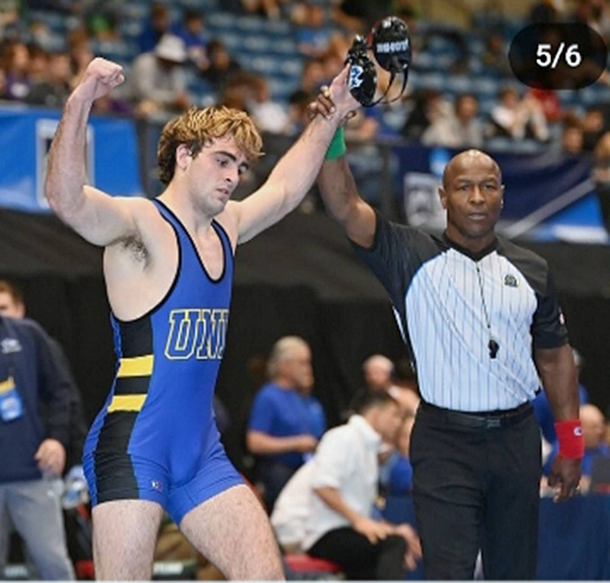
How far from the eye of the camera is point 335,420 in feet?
41.9

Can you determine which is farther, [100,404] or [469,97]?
[469,97]

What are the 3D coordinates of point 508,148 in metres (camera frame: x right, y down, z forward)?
(2.00, -1.40, 15.97)

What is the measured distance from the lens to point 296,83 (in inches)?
683

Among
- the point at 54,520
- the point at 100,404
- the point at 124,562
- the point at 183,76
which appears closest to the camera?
the point at 124,562

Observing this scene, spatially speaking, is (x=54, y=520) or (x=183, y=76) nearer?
(x=54, y=520)

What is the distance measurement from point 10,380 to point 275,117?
6.36m

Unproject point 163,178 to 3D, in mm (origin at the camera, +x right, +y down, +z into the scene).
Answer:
(-516, -412, 5945)

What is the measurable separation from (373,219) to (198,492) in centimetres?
147

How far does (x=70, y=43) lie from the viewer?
14445 mm

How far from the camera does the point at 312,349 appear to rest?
41.6 ft

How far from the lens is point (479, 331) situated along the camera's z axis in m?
6.35

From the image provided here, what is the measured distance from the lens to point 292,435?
10.8m

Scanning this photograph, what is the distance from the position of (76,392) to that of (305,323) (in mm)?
3572

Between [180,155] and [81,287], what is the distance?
583 centimetres

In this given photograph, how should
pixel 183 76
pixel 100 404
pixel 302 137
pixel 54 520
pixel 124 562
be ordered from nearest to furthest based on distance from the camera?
pixel 124 562 < pixel 302 137 < pixel 54 520 < pixel 100 404 < pixel 183 76

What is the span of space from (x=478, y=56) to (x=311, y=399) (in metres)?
9.28

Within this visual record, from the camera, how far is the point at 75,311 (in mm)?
11531

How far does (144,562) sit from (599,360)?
9.13 metres

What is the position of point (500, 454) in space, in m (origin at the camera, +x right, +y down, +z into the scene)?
(0.76, 0.63, 6.27)

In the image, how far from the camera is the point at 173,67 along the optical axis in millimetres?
15016

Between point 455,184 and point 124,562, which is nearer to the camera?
point 124,562

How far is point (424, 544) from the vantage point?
20.6 feet
